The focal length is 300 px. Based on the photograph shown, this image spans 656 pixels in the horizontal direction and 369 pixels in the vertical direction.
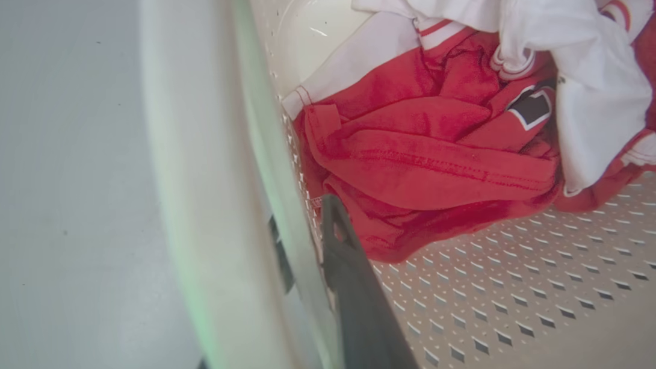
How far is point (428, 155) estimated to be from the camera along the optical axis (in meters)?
0.206

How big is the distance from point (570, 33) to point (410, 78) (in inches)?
3.73

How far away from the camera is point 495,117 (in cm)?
19.6

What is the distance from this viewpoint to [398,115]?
0.715ft

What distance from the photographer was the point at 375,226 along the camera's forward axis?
8.42 inches

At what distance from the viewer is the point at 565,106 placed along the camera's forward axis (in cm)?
16.9

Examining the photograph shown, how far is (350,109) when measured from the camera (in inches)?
9.25

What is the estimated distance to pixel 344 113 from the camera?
0.235m

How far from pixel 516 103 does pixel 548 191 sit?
0.203ft

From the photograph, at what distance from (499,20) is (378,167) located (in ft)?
0.375

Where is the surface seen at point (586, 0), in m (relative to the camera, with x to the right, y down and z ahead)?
(0.137, -0.098, 0.153)

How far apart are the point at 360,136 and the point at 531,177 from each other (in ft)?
0.376

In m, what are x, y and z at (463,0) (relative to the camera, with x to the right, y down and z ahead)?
(0.086, -0.118, 0.189)

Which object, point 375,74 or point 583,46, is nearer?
point 583,46

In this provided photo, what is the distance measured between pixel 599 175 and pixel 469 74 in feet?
0.328

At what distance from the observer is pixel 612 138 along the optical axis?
17.5cm

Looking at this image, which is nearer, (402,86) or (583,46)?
(583,46)

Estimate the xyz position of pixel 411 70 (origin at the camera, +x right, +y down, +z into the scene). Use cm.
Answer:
(6.2, -8.5, 22.1)

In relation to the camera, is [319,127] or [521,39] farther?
[319,127]

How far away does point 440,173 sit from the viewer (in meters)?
0.205

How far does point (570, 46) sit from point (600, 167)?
0.074m
